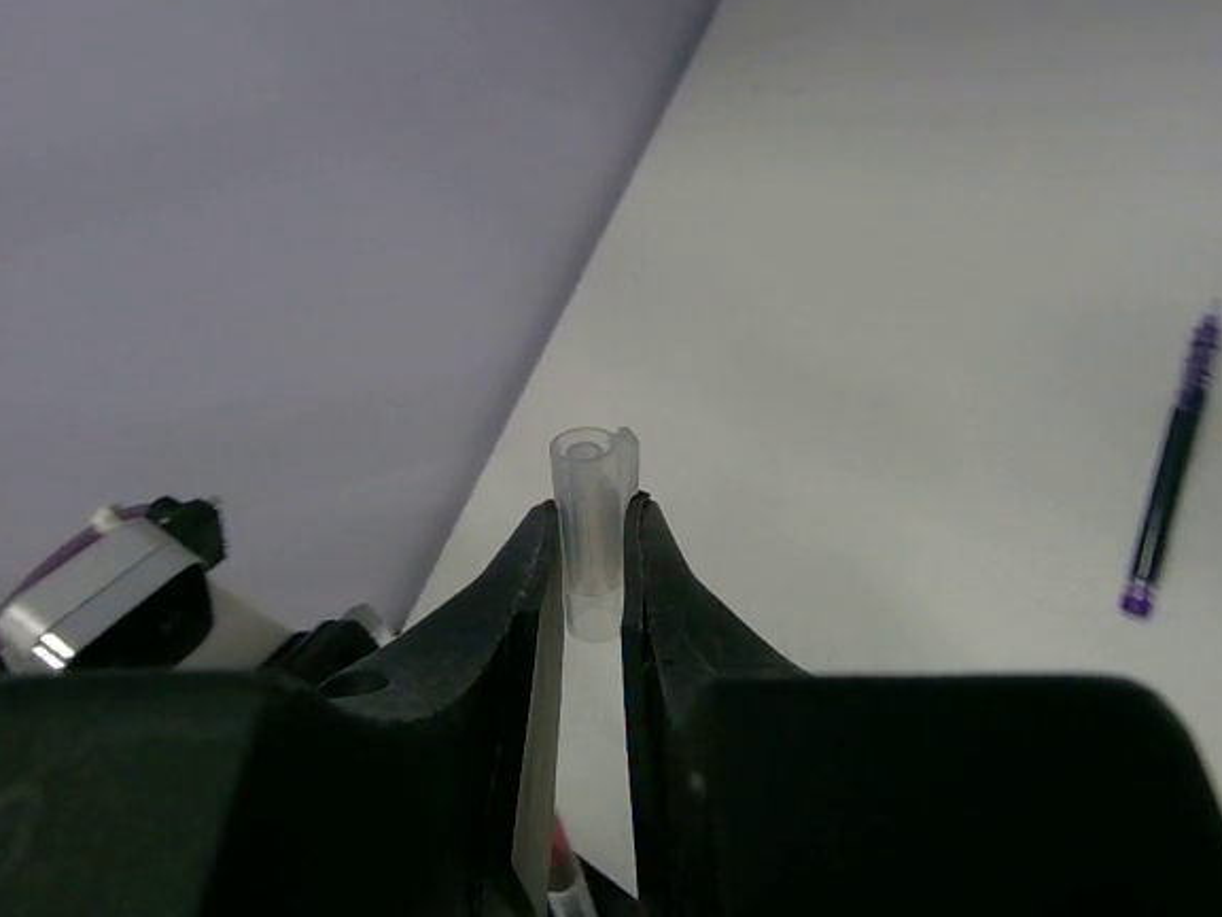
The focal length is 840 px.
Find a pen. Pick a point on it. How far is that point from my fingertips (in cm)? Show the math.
Where the fingertips would meet: at (598, 522), depth ≈ 14.9 cm
Pen: at (1148, 555), depth ≈ 29.0 cm
Forward = object depth − fingertip depth = 29.0 − 14.9 = 14.1 cm
Right of the fingertips ≈ 18.7 cm
Down from the fingertips ≈ 3.0 cm
Total distance = √(forward² + right² + down²) = √(14.1² + 18.7² + 3.0²) = 23.6 cm
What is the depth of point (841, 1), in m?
0.59
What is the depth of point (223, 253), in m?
0.64
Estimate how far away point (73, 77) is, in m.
0.57
